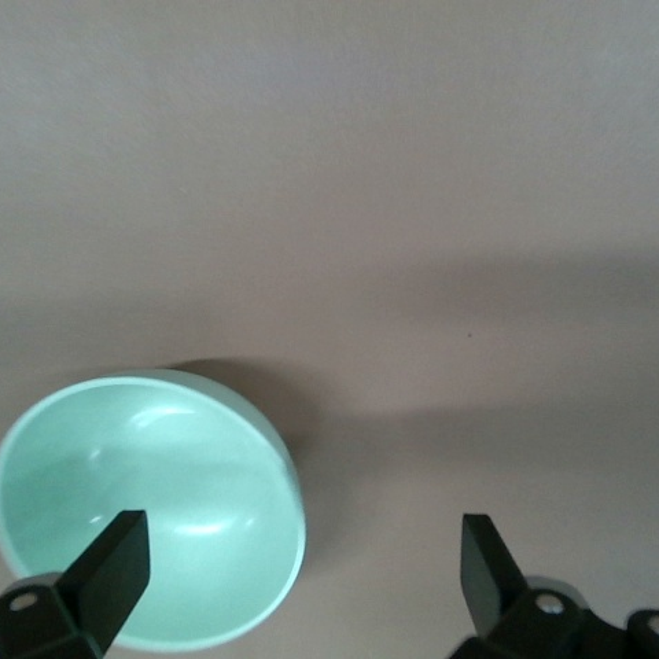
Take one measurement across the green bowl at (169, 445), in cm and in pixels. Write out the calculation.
Physical span ≈ 13.5 cm
Edge pixels: (23, 414), (288, 592)
Apparent span = sqrt((288 - 23)^2 + (592 - 414)^2) = 319 px
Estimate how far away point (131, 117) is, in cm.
23.4
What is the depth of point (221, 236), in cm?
24.7
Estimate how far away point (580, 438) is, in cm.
27.0
